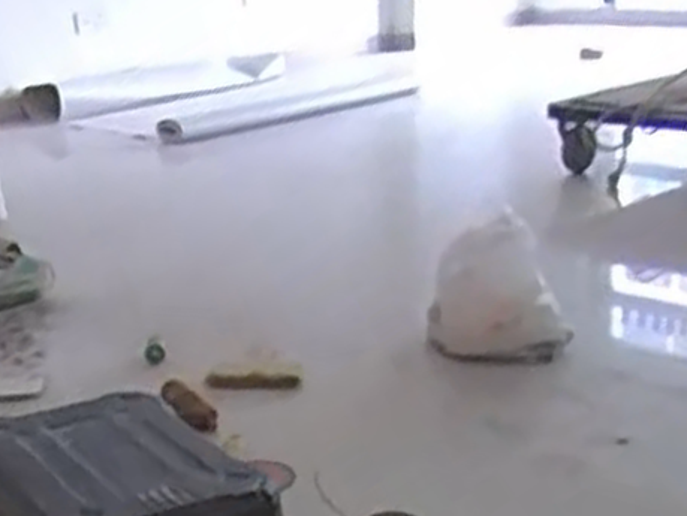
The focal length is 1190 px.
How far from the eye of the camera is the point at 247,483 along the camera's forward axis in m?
1.428

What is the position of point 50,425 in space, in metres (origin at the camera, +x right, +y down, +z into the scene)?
(-0.399, 0.228, 1.584)

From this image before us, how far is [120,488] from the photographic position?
1401mm

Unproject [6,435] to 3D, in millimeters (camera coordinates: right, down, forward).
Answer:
(-441, 233, 1519)

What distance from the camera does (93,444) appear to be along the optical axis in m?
1.534

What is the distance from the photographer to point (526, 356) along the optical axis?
6.741 feet

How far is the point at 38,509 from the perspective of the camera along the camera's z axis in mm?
1346

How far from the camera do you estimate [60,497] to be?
1369mm

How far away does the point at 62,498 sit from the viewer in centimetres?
136.4

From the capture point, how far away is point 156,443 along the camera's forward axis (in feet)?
5.006

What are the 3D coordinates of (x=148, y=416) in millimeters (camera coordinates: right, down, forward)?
(-268, 218, 1613)

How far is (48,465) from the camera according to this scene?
1451mm

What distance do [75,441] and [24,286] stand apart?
922mm
